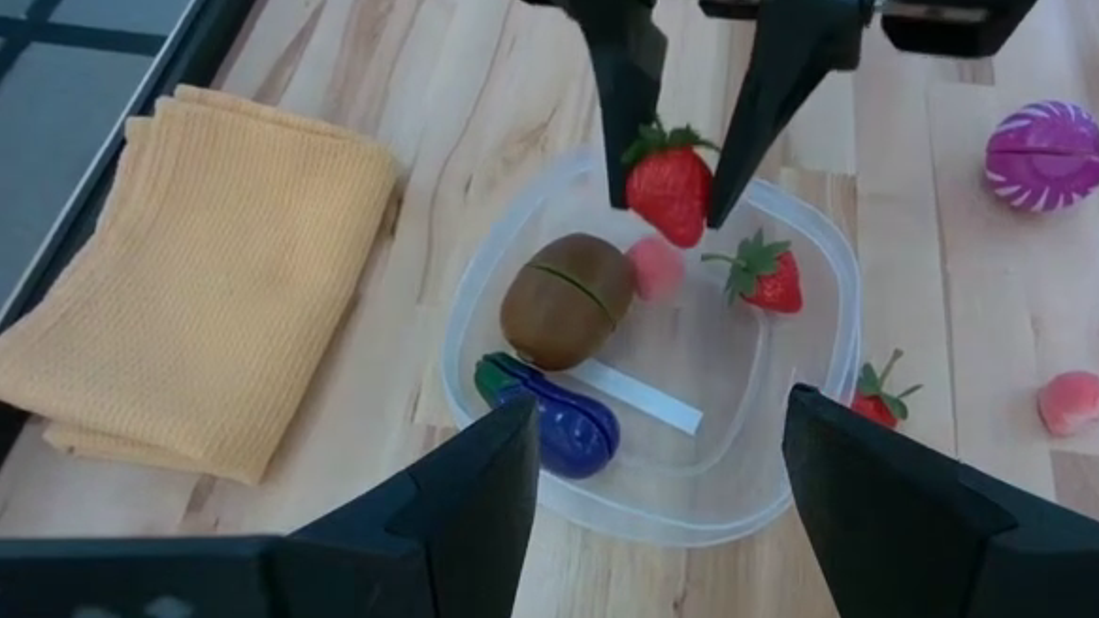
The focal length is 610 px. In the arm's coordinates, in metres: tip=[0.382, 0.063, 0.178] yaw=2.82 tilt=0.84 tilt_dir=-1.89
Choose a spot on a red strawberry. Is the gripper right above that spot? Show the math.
Red strawberry: pixel (670, 183)
Spot straight below the gripper: (633, 536)
Error right in the picture ≈ 0.013 m
Error up in the picture ≈ 0.103 m
Picture right, in the arm's axes = (cos(yaw), sin(yaw)) = (cos(2.82), sin(2.82)) = (-0.949, 0.316)
Picture up, in the arm's axes = (-sin(yaw), cos(yaw)) = (-0.316, -0.949)
Move = error right * picture right + error up * picture up = 0.013 * (-0.949, 0.316) + 0.103 * (-0.316, -0.949) = (-0.045, -0.094) m
Target = tip + move = (0.382, 0.063) + (-0.045, -0.094) = (0.337, -0.031) m
Length of the move = sqrt((-0.045)^2 + (-0.094)^2) = 0.104 m
Lined up (within 0.02 m)? 0.104 >= 0.02, so no
